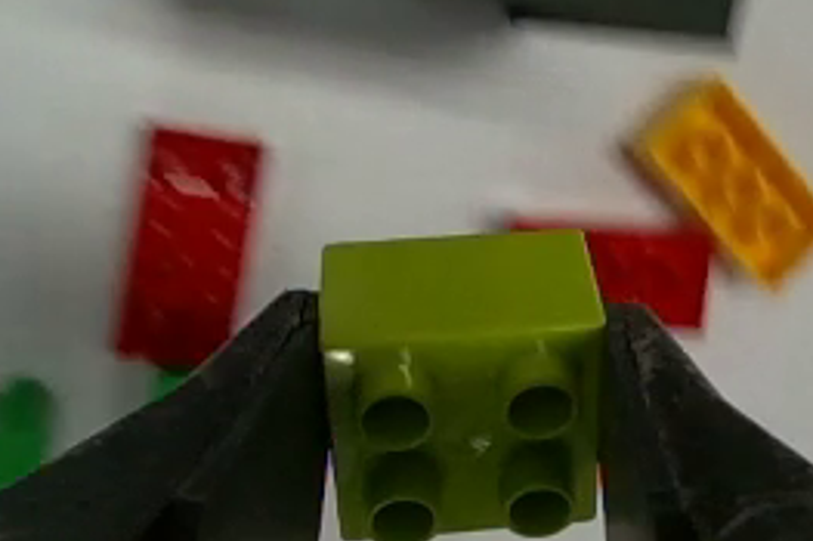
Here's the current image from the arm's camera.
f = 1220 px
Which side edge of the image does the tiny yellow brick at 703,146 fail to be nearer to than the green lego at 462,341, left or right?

left

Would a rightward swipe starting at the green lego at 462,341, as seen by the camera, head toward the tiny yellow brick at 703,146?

yes

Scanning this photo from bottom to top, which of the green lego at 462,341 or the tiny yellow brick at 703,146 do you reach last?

the tiny yellow brick

